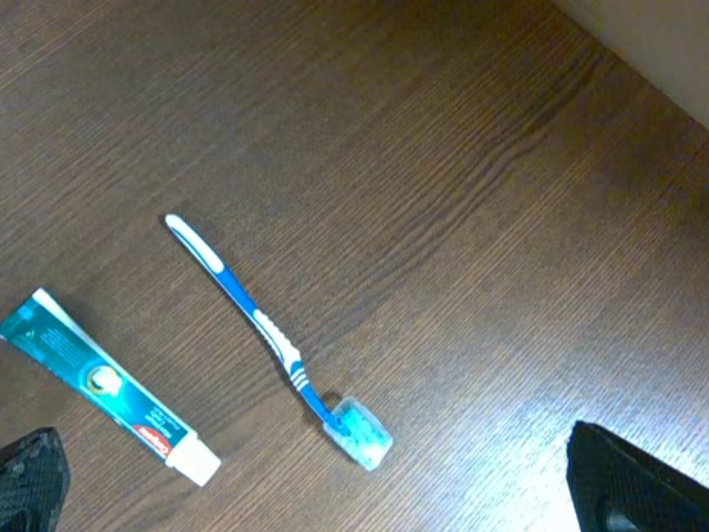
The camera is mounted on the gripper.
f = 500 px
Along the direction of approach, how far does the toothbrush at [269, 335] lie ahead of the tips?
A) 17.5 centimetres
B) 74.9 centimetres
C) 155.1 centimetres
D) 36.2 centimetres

A

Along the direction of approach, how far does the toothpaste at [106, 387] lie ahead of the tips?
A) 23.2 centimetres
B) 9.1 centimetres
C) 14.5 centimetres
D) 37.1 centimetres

C

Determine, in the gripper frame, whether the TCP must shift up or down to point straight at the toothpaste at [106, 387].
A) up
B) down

B

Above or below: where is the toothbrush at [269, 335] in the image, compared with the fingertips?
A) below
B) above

B

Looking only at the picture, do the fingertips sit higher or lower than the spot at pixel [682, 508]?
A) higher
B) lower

A

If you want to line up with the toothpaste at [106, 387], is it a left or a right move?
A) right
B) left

B

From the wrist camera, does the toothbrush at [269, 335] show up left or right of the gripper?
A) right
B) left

B

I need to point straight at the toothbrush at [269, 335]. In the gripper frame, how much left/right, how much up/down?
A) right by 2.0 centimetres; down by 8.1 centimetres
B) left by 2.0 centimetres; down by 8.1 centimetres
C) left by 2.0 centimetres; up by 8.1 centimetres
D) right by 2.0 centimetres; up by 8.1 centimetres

B

